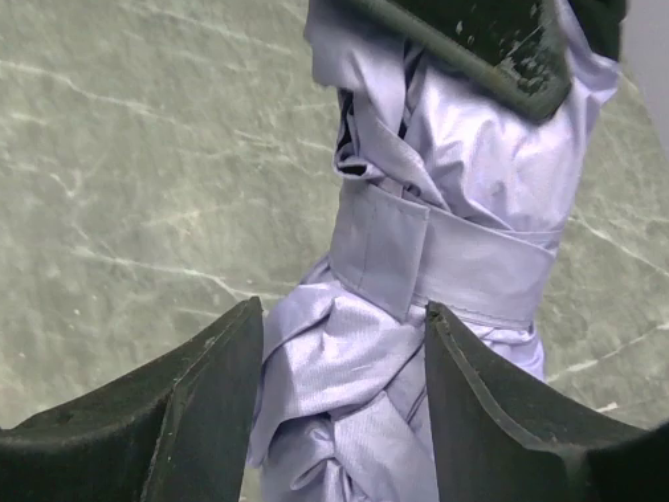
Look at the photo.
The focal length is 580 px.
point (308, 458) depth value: 15.0 centimetres.
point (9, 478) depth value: 4.9 centimetres.
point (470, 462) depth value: 8.2 centimetres.
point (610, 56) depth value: 14.0 centimetres.
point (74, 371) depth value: 41.3 centimetres.
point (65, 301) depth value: 42.7 centimetres.
